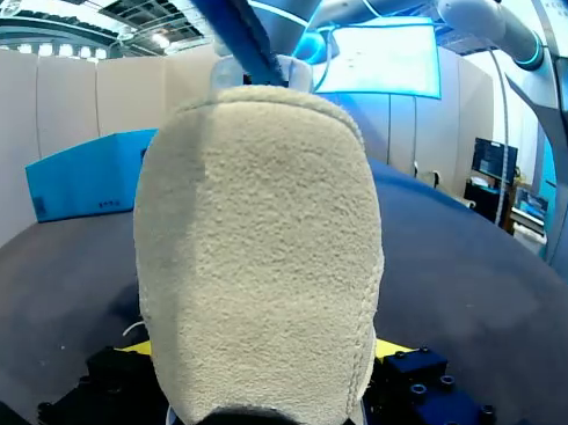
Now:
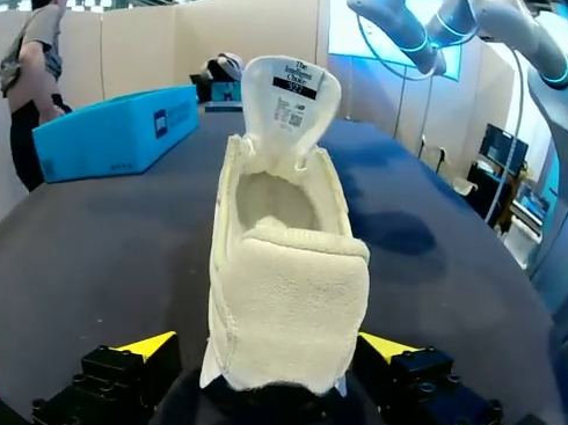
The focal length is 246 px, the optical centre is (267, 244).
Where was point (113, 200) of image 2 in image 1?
[98, 235]
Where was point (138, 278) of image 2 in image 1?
[111, 305]
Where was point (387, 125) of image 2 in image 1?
[379, 155]
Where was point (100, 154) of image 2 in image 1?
[88, 191]
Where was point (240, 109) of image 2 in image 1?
hidden
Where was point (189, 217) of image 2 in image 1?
hidden
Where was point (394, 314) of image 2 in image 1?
[415, 325]
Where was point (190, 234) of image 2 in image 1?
hidden
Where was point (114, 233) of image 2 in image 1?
[94, 263]
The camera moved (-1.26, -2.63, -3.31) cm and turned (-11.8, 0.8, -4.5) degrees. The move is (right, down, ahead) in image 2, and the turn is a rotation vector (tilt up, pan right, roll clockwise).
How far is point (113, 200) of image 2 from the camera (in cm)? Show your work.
In image 1: (98, 235)
Lens distortion: too large to triangulate
Estimated depth ≈ 31.6 cm
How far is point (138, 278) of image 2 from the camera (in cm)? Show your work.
In image 1: (111, 305)
Lens distortion: too large to triangulate
Estimated depth ≈ 20.4 cm
